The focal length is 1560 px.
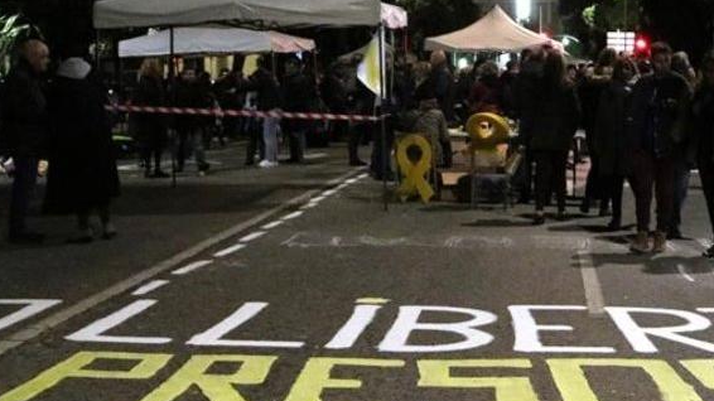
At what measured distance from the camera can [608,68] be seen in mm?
17387

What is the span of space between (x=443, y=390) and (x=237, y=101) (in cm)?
2863

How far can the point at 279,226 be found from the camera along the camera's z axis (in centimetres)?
1695

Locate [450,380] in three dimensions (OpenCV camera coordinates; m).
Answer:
(0.49, 0.94, 8.09)

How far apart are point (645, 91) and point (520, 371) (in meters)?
6.03

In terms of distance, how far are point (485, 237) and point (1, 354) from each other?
7.26 meters

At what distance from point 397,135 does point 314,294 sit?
901 centimetres

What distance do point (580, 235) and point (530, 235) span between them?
0.51 metres

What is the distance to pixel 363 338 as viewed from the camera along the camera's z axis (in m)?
9.47

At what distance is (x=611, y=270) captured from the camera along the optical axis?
12833 millimetres

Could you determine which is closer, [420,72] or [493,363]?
[493,363]

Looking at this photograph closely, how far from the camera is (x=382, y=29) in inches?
863

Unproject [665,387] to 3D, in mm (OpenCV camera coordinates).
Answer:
(1572, 957, 7835)

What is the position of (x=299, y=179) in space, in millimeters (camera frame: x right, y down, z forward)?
(-898, -327, 24801)

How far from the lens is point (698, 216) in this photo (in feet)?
59.4

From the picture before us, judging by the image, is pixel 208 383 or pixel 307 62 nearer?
pixel 208 383

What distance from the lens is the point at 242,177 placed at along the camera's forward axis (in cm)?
2556

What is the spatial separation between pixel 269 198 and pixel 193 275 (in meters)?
8.17

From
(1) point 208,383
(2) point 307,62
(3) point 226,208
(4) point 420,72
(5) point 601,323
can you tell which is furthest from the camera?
(2) point 307,62

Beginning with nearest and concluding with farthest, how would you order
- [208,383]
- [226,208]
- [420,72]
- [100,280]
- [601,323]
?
[208,383] → [601,323] → [100,280] → [226,208] → [420,72]

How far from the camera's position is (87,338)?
962 centimetres

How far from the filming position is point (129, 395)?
787 cm

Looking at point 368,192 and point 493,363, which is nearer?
point 493,363
